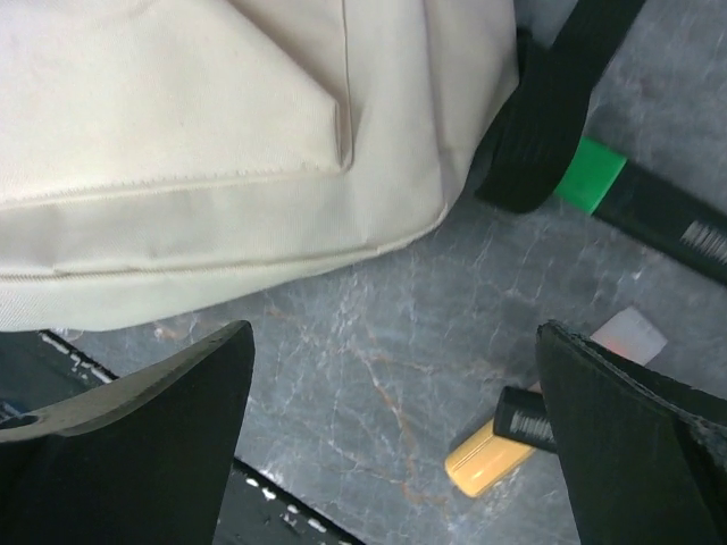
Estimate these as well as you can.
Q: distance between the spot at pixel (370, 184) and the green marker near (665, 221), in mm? 123 mm.
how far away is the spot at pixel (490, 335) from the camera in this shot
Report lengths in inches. 9.3 in.
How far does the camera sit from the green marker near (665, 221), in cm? 19.3 cm.
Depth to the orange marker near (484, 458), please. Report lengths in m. 0.224 m.
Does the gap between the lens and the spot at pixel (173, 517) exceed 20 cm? Nope.
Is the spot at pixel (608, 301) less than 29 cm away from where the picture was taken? Yep.
